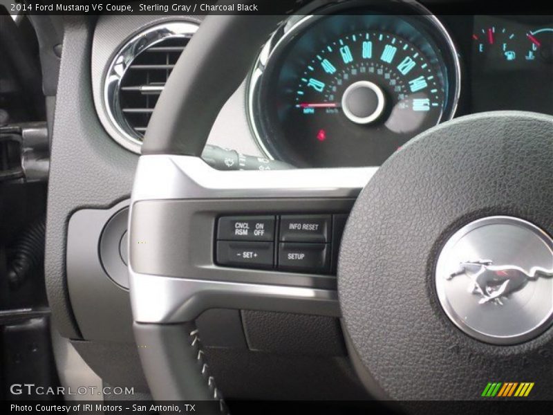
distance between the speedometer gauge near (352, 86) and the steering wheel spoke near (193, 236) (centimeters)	29
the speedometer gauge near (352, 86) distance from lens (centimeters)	91
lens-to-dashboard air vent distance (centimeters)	86
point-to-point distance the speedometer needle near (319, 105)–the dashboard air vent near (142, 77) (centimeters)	13
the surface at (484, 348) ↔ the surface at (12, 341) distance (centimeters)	44
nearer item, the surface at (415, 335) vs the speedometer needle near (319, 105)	surface at (415, 335)
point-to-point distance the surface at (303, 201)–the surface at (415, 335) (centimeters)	9
